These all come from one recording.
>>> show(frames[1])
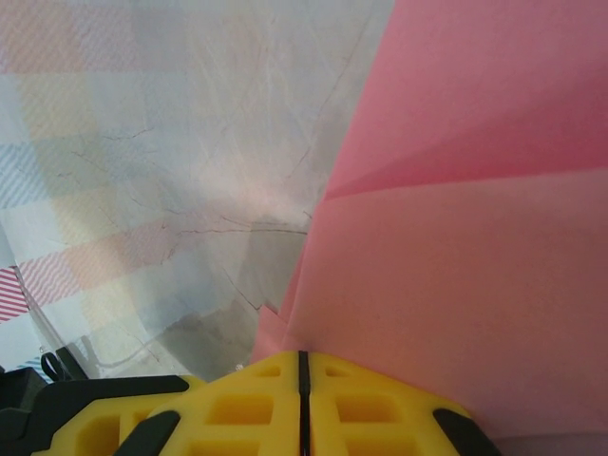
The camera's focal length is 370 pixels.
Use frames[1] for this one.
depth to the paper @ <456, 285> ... 5.8 cm.
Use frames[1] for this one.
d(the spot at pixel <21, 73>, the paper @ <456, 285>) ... 23.4 cm.
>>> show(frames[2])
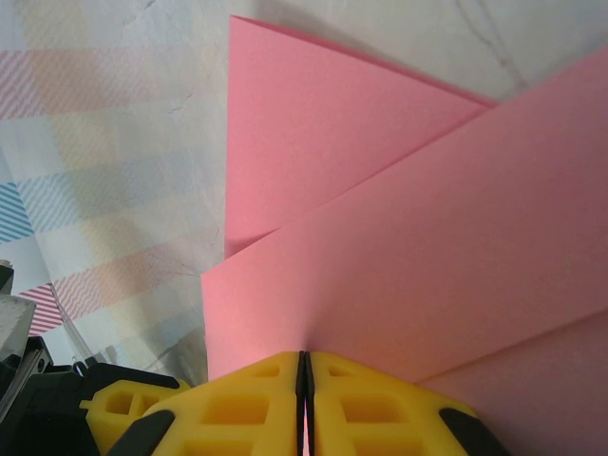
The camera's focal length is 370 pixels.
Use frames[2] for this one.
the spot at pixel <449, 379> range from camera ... 6.4 cm.
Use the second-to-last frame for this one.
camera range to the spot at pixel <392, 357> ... 7.1 cm.
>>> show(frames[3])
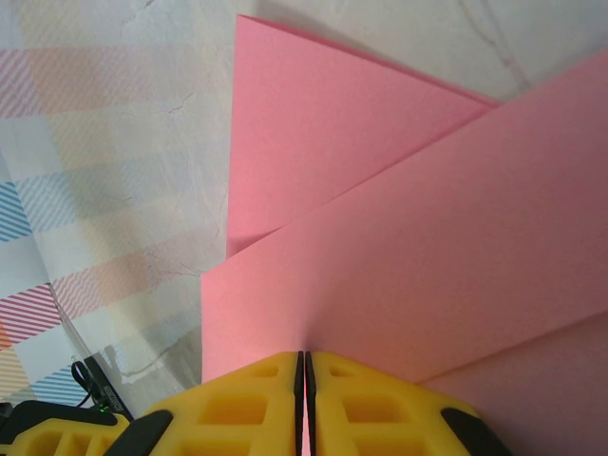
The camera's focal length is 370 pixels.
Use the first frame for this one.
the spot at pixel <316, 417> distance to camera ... 6.0 cm.
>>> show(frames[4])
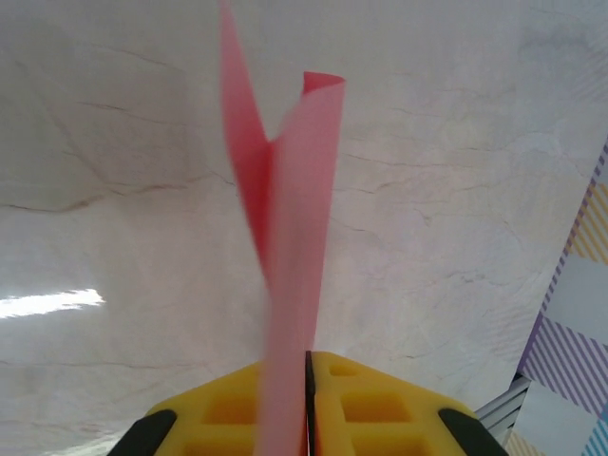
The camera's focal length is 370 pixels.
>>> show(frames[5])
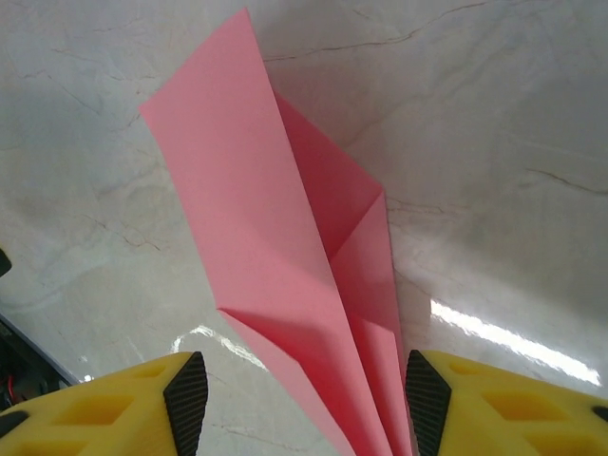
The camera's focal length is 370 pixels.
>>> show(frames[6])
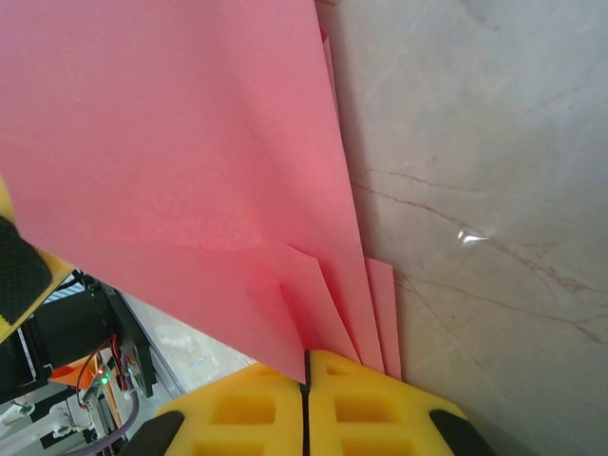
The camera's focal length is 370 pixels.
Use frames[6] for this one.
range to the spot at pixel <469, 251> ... 5.8 cm.
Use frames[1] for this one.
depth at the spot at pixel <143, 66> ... 10.5 cm.
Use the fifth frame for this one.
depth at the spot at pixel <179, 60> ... 16.7 cm.
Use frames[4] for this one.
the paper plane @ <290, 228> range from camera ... 15.9 cm.
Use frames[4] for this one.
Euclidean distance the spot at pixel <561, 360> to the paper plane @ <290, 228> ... 46.2 cm.
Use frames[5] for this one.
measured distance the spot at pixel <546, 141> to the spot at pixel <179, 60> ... 14.7 cm.
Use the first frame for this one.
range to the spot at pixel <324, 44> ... 6.2 cm.
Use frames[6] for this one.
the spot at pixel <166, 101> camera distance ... 8.0 cm.
